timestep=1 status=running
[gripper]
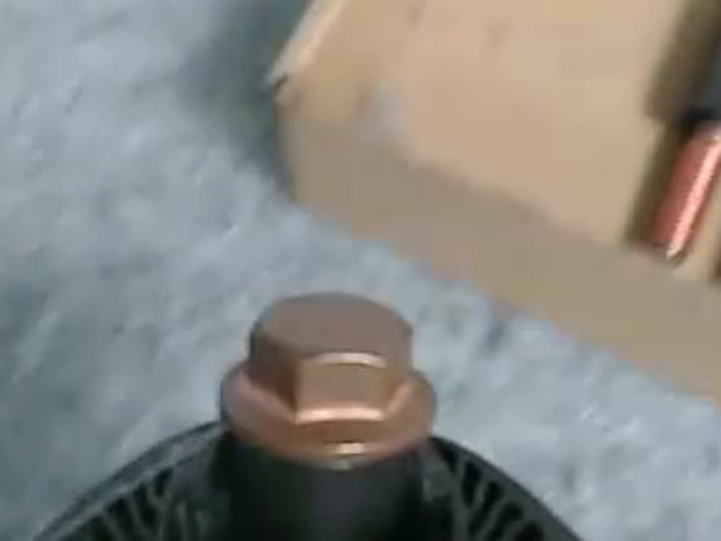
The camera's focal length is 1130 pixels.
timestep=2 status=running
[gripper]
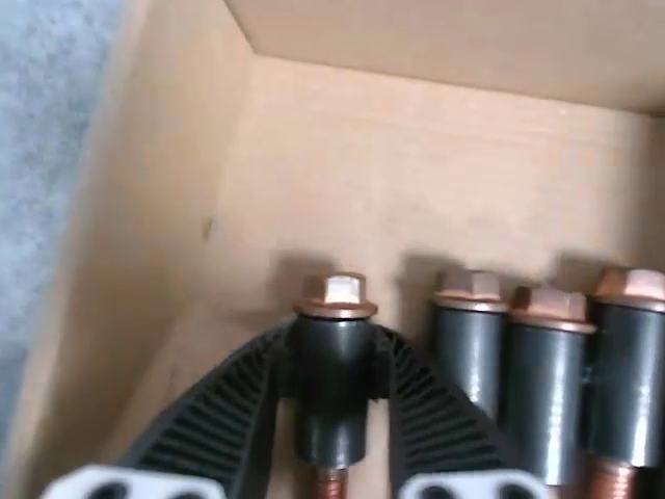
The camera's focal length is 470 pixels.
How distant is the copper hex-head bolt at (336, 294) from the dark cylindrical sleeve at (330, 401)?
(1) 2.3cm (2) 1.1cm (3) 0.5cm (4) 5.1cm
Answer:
1
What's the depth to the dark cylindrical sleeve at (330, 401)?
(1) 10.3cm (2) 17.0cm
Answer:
1
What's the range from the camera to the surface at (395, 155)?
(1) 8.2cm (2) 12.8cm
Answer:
2
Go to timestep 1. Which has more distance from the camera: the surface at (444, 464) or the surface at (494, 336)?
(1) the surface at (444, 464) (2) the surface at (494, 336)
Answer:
2
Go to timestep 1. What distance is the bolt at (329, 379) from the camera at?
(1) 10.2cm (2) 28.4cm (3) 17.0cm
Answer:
1
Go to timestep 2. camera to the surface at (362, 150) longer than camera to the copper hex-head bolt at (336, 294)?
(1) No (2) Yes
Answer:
2
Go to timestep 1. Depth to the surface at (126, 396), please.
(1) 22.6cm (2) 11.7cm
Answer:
1
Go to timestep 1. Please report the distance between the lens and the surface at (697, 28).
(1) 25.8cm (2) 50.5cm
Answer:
1
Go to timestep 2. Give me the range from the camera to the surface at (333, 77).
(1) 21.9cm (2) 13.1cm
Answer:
2
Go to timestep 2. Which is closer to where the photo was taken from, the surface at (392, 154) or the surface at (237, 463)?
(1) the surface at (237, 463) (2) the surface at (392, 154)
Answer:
1
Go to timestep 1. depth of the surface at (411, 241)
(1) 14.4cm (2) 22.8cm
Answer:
2
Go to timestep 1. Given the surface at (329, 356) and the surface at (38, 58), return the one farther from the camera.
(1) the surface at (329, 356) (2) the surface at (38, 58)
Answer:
2
